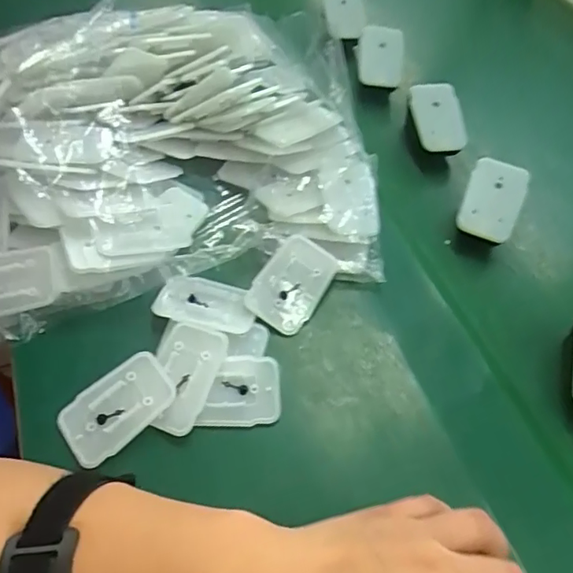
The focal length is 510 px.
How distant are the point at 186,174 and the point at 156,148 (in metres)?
0.032

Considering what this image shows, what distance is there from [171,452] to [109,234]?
152mm

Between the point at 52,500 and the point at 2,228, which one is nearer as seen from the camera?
the point at 52,500

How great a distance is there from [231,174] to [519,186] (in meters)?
0.227

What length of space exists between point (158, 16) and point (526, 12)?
0.672 m

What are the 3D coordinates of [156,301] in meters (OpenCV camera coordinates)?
(-0.090, 0.011, 0.353)

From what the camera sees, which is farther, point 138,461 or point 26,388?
point 26,388

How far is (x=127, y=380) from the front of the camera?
0.318 m

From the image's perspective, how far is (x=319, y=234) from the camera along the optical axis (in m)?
0.373

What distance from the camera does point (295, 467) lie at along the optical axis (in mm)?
315

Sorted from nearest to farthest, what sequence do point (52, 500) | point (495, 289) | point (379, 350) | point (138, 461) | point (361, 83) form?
1. point (52, 500)
2. point (138, 461)
3. point (379, 350)
4. point (495, 289)
5. point (361, 83)

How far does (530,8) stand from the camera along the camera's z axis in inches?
31.82

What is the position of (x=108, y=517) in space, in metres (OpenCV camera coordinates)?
(-0.083, 0.107, 0.237)

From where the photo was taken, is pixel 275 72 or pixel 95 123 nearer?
pixel 95 123

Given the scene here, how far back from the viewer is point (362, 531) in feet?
0.791

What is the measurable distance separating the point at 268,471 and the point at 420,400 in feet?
0.350

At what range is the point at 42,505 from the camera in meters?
0.238

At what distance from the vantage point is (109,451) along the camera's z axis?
0.989 feet

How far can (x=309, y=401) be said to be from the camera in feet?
1.074

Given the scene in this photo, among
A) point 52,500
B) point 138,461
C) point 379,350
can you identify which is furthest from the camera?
point 379,350

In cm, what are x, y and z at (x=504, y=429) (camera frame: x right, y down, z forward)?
(14.4, 9.4, 33.7)

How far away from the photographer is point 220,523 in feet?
0.775

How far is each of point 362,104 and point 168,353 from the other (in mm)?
319
